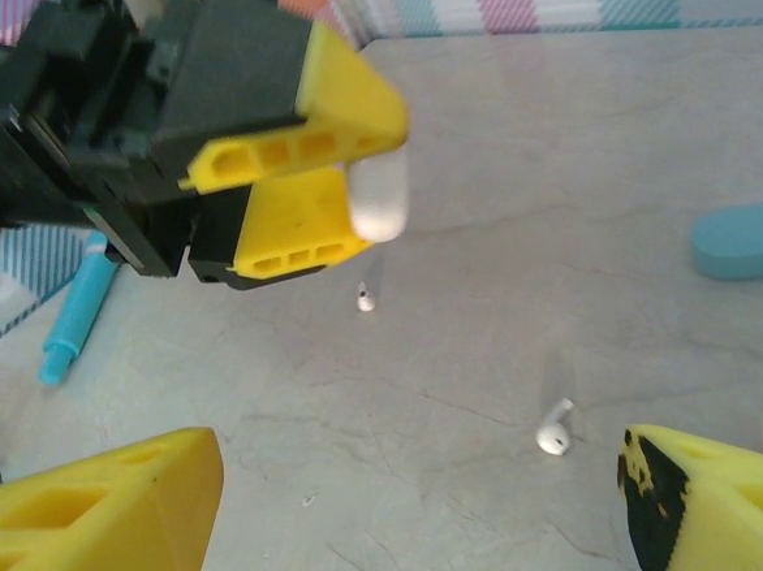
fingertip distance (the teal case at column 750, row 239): 267mm.
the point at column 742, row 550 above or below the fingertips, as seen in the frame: Below.
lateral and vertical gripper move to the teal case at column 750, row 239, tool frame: Right: 185mm, down: 40mm.
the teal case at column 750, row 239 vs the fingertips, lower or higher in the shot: Higher.
